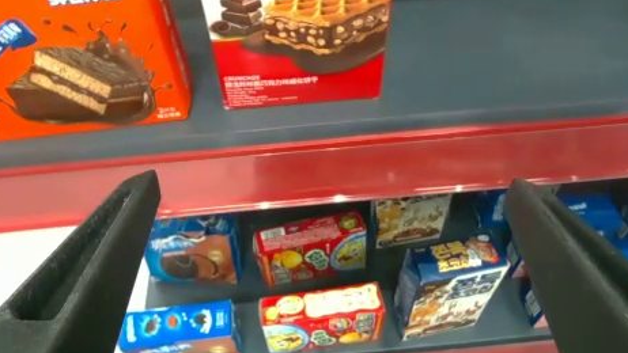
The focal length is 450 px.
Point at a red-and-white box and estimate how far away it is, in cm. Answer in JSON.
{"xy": [298, 18], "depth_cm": 22.8}
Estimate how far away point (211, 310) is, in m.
0.53
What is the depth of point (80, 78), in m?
0.24
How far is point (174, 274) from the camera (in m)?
0.64
